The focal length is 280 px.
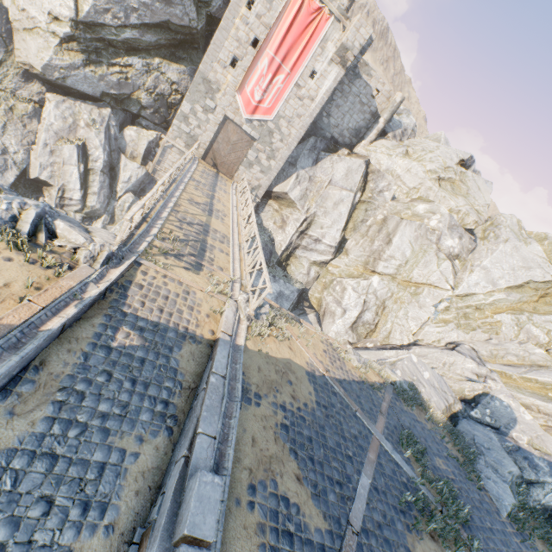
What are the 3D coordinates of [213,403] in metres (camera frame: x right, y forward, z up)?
(-1.26, 5.58, -2.57)

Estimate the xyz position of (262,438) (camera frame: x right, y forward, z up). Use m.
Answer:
(-0.28, 5.83, -3.44)

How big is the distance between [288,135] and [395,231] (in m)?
12.1

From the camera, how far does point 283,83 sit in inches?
829

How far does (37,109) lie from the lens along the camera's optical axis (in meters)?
19.3

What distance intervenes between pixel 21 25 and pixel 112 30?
588 cm

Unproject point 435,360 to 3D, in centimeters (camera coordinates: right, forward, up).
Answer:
(975, 1691, -515)

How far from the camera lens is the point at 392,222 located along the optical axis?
79.4 feet

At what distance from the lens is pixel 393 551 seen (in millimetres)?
5652

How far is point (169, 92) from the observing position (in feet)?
70.9

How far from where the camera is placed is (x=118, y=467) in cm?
464

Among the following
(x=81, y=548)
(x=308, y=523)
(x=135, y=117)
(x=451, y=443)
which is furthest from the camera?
(x=135, y=117)

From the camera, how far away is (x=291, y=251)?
25469 mm

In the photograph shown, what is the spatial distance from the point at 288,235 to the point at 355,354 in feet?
50.6

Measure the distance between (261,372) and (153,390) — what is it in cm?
273

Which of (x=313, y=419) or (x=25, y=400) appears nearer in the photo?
(x=25, y=400)

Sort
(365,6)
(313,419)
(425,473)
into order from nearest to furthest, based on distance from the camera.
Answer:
1. (313,419)
2. (425,473)
3. (365,6)

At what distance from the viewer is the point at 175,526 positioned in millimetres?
3791

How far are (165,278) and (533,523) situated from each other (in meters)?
15.6

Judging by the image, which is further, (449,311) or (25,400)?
(449,311)

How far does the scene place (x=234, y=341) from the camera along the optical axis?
7602 mm

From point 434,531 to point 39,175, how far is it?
88.8 feet

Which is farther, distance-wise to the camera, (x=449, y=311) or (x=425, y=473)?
(x=449, y=311)
